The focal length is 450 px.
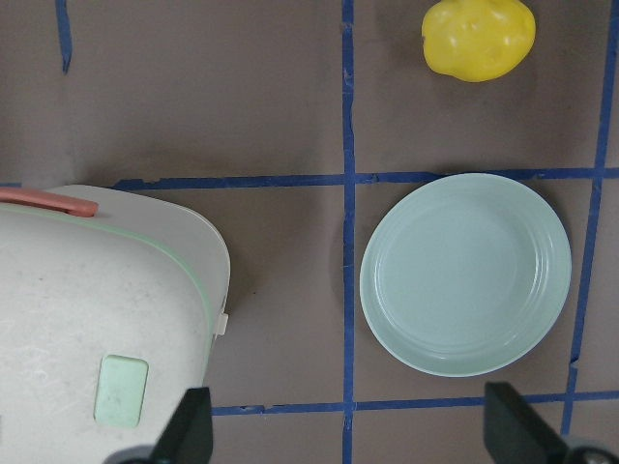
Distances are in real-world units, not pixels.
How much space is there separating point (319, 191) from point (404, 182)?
8.0 centimetres

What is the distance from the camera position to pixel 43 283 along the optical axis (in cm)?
24.0

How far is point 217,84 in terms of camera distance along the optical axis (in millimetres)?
393

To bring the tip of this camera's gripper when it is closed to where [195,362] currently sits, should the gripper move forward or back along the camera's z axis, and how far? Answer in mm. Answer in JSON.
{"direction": "forward", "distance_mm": 107}

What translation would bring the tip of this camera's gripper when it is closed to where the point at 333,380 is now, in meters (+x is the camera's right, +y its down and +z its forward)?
(0.008, 0.096, 0.301)

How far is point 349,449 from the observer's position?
0.48 meters

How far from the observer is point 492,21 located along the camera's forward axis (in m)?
0.34

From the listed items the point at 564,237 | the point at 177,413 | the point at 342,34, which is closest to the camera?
the point at 177,413

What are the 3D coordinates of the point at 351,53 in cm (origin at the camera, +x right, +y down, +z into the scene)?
(3.2, -15.4, 39.1)

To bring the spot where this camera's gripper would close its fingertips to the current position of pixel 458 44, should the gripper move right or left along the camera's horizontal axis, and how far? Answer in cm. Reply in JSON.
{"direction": "right", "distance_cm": 10.0}

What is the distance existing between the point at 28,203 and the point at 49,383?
0.11 meters

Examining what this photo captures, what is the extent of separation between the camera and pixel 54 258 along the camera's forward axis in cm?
24.1

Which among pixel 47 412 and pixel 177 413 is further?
pixel 47 412

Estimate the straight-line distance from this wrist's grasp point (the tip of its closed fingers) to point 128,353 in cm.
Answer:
14.7

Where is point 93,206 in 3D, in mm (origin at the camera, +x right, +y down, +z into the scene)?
(-138, -14, 277)

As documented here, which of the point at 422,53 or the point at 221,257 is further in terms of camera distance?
the point at 422,53

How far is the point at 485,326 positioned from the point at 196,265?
299mm

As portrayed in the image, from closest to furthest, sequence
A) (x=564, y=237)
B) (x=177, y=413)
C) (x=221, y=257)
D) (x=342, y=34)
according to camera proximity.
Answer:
1. (x=177, y=413)
2. (x=221, y=257)
3. (x=342, y=34)
4. (x=564, y=237)

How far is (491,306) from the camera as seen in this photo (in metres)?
0.44

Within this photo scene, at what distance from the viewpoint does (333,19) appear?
0.38m

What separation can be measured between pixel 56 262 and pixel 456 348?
36.3 cm

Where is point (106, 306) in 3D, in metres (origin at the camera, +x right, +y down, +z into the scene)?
(-0.114, 0.043, 0.244)

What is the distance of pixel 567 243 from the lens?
420 millimetres

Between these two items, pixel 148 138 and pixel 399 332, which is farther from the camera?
pixel 399 332

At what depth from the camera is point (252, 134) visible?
0.40 meters

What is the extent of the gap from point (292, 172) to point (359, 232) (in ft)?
0.28

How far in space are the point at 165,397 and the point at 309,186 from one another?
8.82 inches
